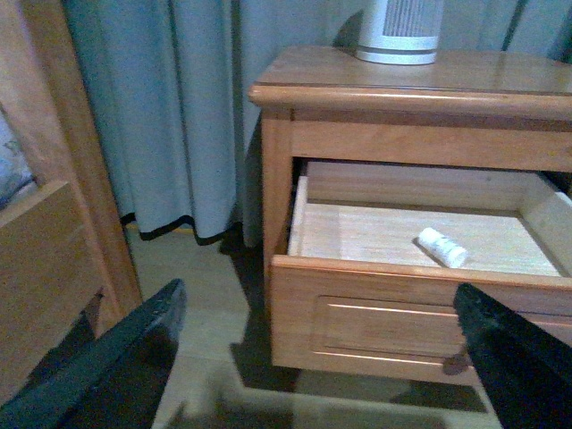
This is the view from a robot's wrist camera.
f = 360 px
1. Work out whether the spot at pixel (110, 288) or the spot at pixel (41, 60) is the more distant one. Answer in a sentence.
Between the spot at pixel (110, 288) and the spot at pixel (41, 60), the more distant from the lens is the spot at pixel (110, 288).
